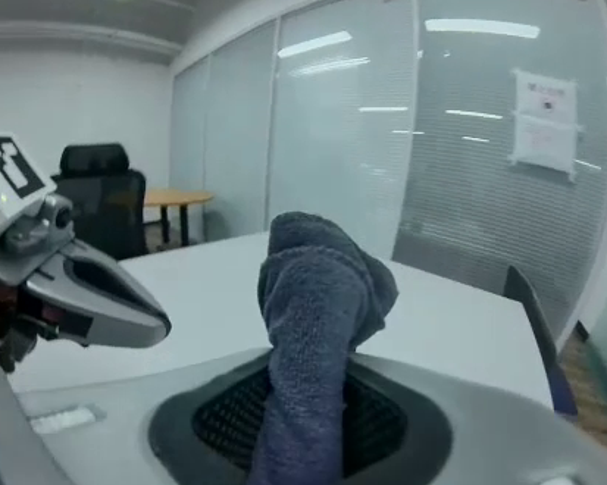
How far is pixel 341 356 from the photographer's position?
0.083m

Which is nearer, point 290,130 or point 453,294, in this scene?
point 453,294

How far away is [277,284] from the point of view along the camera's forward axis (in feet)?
0.334

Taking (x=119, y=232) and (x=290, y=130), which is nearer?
(x=119, y=232)

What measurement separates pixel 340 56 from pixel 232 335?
169.6 cm

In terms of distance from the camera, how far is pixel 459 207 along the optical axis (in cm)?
104.2

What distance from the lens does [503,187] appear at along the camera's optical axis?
2.899ft

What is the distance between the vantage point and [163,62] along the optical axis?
249.2 cm

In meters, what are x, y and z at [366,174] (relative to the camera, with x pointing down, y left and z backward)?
(-0.422, -0.392, -1.318)

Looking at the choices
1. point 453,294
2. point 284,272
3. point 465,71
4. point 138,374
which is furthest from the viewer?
point 465,71

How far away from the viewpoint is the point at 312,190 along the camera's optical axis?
1.587 meters

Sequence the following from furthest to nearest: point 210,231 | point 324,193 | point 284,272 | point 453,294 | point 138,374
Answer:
1. point 210,231
2. point 324,193
3. point 453,294
4. point 138,374
5. point 284,272

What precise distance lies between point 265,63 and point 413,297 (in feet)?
6.821

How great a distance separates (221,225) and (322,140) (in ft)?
4.951

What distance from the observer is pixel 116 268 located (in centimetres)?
16.1

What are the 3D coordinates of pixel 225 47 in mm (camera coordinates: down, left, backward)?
(-2081, 824, -1843)

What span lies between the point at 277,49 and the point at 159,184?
256.9 cm

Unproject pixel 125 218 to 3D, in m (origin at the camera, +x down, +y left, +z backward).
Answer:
(-0.128, 0.954, -1.002)

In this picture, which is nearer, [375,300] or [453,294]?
[375,300]

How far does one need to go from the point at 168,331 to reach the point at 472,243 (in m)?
1.341

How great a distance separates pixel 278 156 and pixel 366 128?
0.748m

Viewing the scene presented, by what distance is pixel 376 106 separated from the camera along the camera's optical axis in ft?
3.877

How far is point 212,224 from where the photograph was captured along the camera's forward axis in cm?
250.3
